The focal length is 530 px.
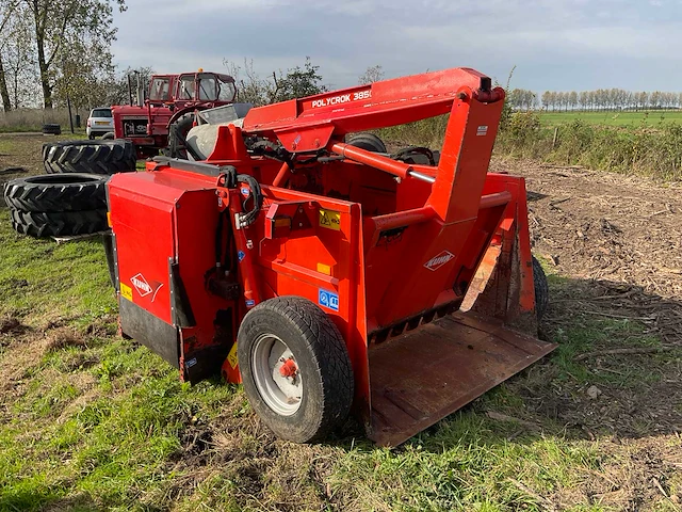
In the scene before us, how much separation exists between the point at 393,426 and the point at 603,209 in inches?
265

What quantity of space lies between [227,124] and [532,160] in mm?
11838

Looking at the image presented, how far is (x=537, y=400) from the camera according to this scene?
332cm

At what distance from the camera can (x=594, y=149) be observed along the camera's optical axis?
13.2 meters

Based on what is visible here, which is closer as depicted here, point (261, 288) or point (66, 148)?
point (261, 288)

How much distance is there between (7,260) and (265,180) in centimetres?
363

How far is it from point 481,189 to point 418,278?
0.64 meters

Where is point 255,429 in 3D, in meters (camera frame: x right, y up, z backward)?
(-0.50, -1.00, -3.05)

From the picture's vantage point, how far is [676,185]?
34.5 ft

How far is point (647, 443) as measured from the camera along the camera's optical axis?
9.53 feet

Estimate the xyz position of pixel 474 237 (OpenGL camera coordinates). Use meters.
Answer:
(0.93, 0.13, -3.68)

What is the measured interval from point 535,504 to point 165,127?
12.0 m

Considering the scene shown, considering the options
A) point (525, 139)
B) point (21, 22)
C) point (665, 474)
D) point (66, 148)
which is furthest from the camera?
point (21, 22)

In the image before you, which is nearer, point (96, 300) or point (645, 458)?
point (645, 458)

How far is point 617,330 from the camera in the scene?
4230 millimetres

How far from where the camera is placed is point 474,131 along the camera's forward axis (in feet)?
8.91

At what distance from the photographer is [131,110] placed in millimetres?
12859

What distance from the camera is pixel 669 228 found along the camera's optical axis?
278 inches

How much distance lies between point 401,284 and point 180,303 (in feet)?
4.39

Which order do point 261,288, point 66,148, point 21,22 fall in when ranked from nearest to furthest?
point 261,288
point 66,148
point 21,22

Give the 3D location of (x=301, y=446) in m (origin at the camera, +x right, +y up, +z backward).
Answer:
(-0.22, -1.03, -2.87)

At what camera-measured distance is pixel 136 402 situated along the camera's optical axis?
129 inches

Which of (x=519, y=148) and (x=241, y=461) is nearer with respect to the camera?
(x=241, y=461)
